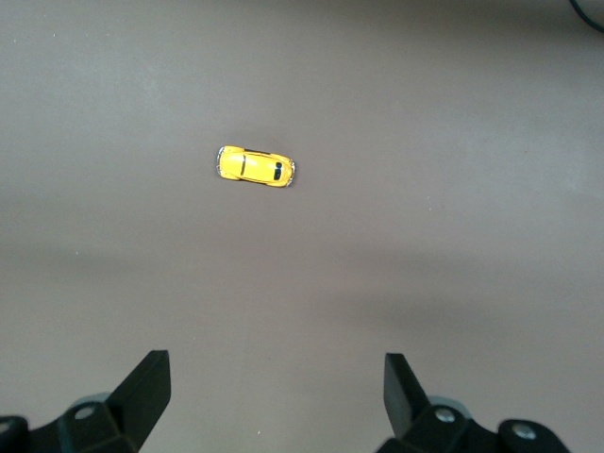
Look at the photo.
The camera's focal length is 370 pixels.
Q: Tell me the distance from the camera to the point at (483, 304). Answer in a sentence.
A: Seen from the camera, the point at (483, 304) lies at a depth of 0.601 m.
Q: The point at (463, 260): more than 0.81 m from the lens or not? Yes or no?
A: No.
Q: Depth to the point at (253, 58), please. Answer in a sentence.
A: The distance from the camera to the point at (253, 58) is 0.526 m.
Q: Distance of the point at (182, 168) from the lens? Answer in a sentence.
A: The point at (182, 168) sits 0.550 m from the camera.
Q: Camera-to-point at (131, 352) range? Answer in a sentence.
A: Measured from the camera, the point at (131, 352) is 0.595 m away.
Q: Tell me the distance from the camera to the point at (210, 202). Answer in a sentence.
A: Looking through the camera, the point at (210, 202) is about 0.561 m away.
